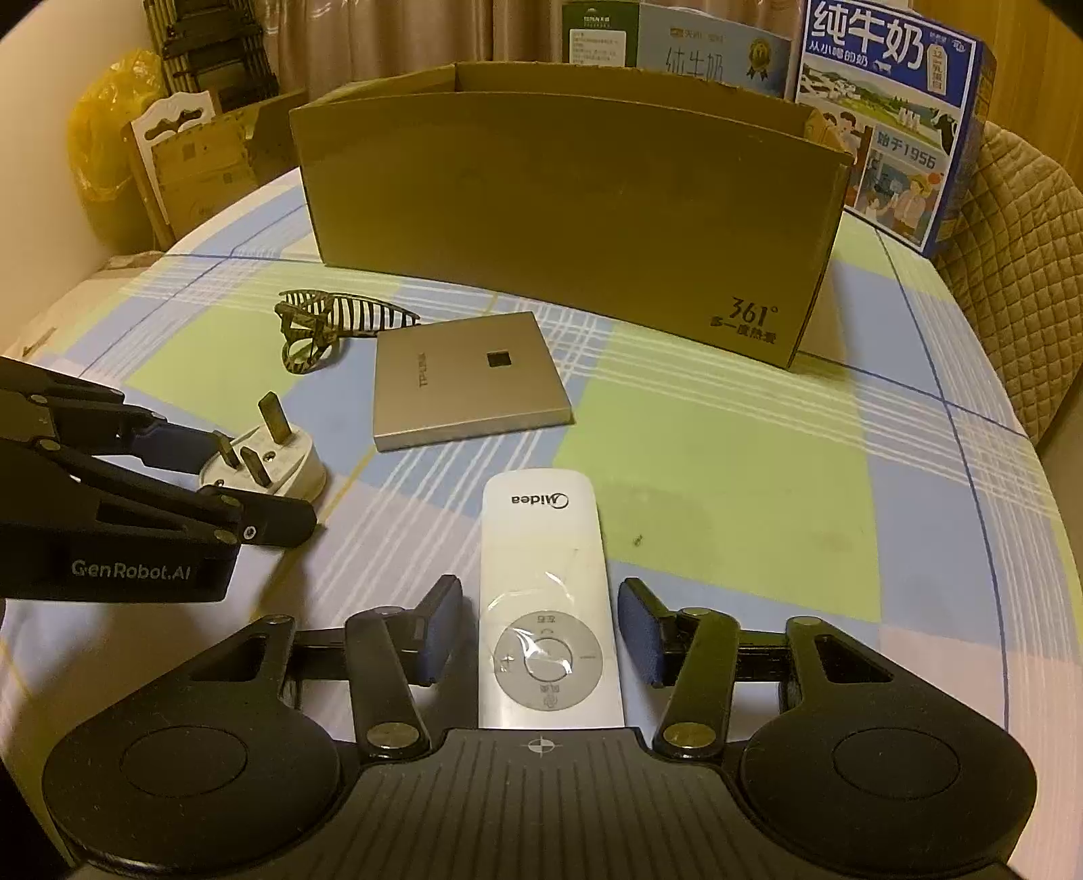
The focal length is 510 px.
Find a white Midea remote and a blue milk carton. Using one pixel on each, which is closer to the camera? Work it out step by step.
White Midea remote: pixel (542, 610), depth ~ 13.5 cm
Blue milk carton: pixel (894, 116), depth ~ 34.0 cm
Depths: 13.5 < 34.0
Closer: white Midea remote
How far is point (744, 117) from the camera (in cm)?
31.2
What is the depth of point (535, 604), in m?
0.14
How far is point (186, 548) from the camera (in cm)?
9.6
